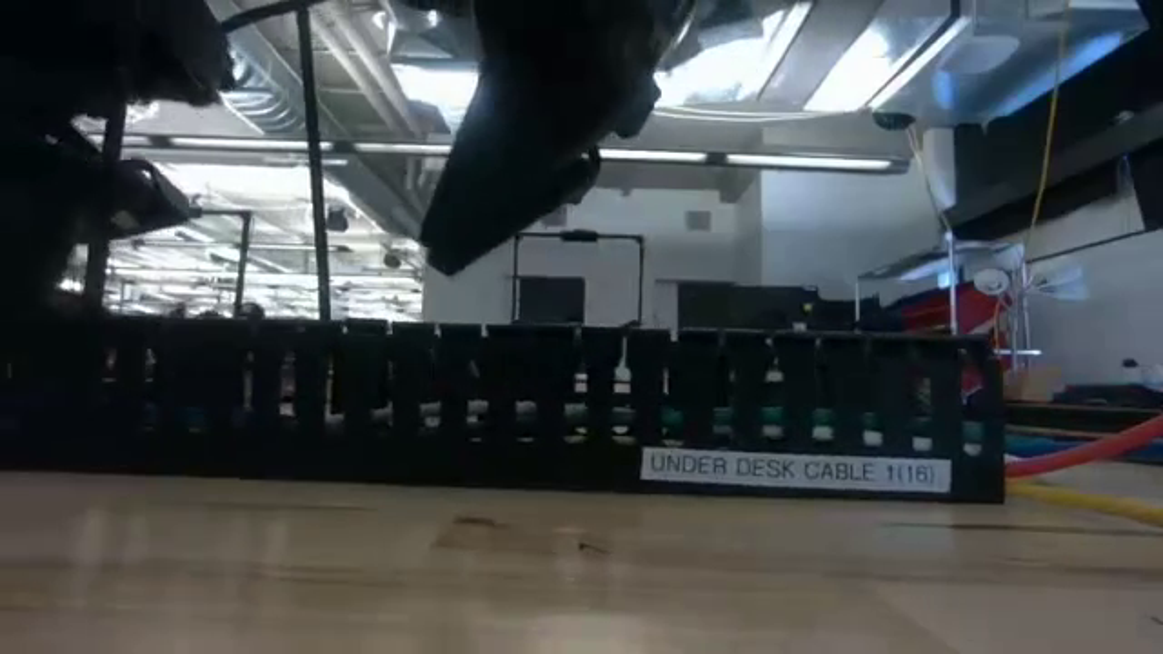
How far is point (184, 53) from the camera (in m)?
0.236
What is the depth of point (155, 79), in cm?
25.0
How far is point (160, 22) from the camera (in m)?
0.222
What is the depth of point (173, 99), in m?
0.272
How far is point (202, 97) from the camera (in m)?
0.255
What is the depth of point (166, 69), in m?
0.244
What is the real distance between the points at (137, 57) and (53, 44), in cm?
3.0
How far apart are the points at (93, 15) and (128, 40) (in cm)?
1.3
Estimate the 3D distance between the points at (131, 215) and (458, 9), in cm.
20.4
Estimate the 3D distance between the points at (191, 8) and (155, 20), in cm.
2.3
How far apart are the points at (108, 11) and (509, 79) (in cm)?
15.6
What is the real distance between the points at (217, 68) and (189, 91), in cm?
1.6
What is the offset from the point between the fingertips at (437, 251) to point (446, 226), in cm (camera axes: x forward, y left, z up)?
-1.8, -0.7, 0.6
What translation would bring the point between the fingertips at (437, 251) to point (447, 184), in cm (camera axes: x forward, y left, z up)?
-1.9, -0.8, 1.9
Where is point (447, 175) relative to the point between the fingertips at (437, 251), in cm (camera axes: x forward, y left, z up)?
-2.0, -0.8, 2.1
